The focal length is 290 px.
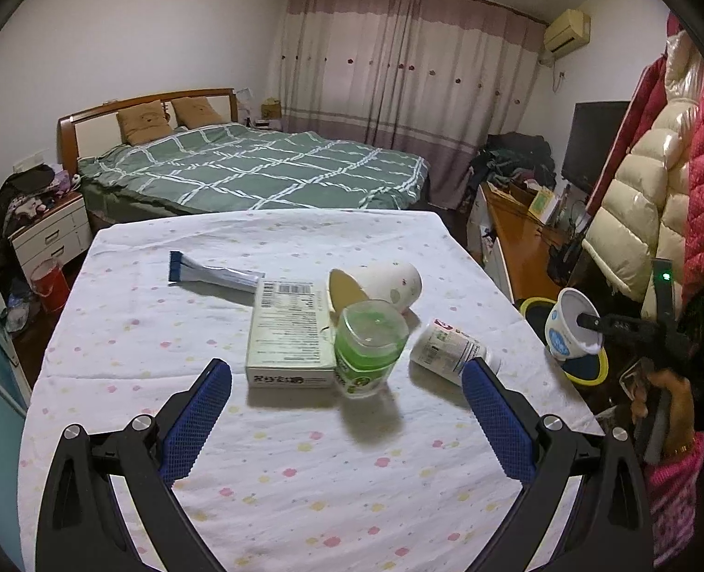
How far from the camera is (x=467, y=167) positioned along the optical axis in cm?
260.5

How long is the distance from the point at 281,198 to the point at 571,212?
1.703 m

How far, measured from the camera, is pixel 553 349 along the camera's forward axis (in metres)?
0.290

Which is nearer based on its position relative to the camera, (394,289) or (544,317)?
(394,289)

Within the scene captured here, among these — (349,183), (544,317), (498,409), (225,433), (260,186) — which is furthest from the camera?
(349,183)

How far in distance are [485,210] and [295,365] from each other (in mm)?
1720

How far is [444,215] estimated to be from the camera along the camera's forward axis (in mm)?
2757

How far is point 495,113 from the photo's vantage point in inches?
89.74

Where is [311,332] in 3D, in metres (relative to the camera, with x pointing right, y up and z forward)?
(-0.035, -0.041, 0.247)

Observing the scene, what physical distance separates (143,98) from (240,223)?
226.6cm

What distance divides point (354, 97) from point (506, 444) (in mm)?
3292

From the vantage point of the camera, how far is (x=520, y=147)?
76.68 inches

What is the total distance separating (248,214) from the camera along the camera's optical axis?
0.432m

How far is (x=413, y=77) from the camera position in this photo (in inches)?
91.06

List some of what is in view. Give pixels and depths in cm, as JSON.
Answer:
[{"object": "paper cup", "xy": [378, 288], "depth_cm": 27.8}, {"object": "carton", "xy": [290, 332], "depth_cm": 24.3}, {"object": "white tablecloth", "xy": [300, 480], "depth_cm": 16.8}, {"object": "white bottle", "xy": [453, 348], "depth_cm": 24.2}, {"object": "blue-ended sachet", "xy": [212, 274], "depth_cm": 30.2}, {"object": "green-lidded cup", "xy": [369, 346], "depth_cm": 20.2}]

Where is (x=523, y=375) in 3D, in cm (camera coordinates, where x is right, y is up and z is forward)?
(19.9, -10.4, 27.7)

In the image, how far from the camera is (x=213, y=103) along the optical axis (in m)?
2.127

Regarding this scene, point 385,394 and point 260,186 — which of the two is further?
point 260,186
